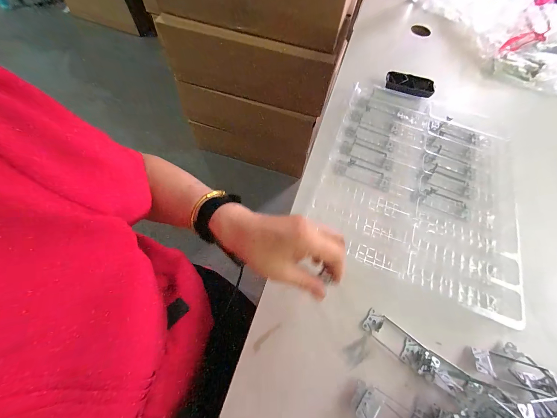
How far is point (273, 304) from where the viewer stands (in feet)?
1.129

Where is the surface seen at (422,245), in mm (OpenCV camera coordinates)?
(238, 61, 394)

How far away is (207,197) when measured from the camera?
306mm

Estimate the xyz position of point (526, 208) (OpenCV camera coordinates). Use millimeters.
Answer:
(467, -1, 448)

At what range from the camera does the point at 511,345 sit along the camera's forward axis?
332 mm

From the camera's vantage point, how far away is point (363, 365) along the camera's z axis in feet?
1.019

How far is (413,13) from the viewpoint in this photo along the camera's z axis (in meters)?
0.753

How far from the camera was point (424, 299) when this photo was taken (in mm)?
360

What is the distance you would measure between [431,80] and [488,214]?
33.7cm

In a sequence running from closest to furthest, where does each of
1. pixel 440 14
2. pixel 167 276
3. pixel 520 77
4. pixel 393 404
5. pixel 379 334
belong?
1. pixel 393 404
2. pixel 379 334
3. pixel 167 276
4. pixel 520 77
5. pixel 440 14

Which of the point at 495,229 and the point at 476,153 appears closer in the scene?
the point at 495,229

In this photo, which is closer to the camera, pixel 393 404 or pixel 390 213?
pixel 393 404

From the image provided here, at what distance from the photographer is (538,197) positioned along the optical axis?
18.10 inches

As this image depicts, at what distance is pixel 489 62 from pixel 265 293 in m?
0.821

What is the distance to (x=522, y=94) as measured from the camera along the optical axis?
23.39 inches

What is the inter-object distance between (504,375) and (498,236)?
21.6 cm

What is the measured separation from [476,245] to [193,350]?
1.586 feet

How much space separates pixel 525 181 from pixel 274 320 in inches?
21.99

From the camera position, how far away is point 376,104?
527mm

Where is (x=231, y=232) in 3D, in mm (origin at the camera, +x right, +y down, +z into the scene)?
(-53, 26, 268)

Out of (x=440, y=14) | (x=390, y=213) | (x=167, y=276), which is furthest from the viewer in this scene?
(x=440, y=14)

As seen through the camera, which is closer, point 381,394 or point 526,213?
point 381,394

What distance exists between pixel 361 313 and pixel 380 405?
0.104m
